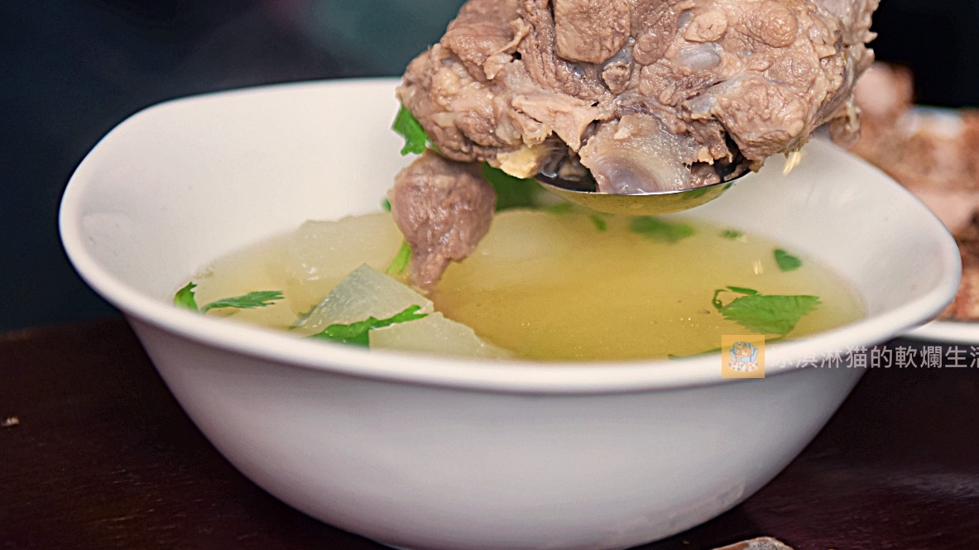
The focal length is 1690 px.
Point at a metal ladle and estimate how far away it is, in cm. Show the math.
Pixel: (636, 202)
Endpoints: (538, 181), (747, 171)
Apparent size = sqrt((747 - 538)**2 + (181 - 171)**2) = 209 px
Actual size ~ 4.3 cm
Depth = focal length * actual size / apparent size = 1690 * 4.3 / 209 = 34.8 cm
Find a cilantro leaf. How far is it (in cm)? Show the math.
Pixel: (368, 325)
Endpoints: (312, 337), (429, 313)
Apparent size = sqrt((429 - 312)**2 + (337 - 313)**2) = 119 px
Actual size ~ 2.2 cm
Depth = focal length * actual size / apparent size = 1690 * 2.2 / 119 = 31.2 cm
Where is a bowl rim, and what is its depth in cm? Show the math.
Pixel: (482, 368)
Endpoints: (83, 279), (931, 318)
Apparent size = sqrt((931 - 83)**2 + (318 - 279)**2) = 849 px
Actual size ~ 13.5 cm
Depth = focal length * actual size / apparent size = 1690 * 13.5 / 849 = 26.9 cm
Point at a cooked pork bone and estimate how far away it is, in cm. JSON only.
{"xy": [654, 33], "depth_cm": 32.8}
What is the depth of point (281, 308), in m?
0.340
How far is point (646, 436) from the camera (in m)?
0.282
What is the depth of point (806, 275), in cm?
36.8
